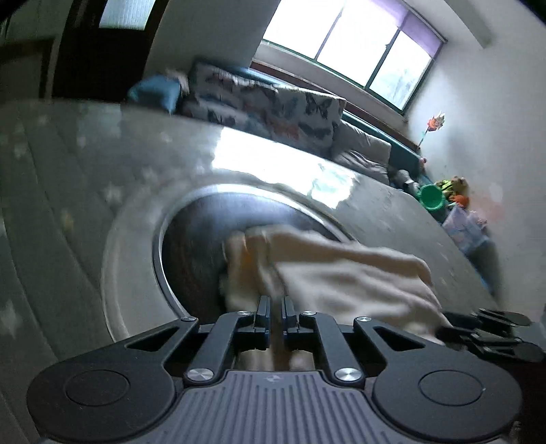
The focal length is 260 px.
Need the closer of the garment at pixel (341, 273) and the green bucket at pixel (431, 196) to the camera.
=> garment
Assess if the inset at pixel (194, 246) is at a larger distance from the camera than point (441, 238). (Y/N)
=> N
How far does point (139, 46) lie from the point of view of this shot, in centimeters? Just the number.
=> 126.9
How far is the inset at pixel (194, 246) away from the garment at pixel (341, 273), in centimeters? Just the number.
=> 13.3
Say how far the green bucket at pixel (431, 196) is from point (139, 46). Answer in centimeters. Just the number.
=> 272.8
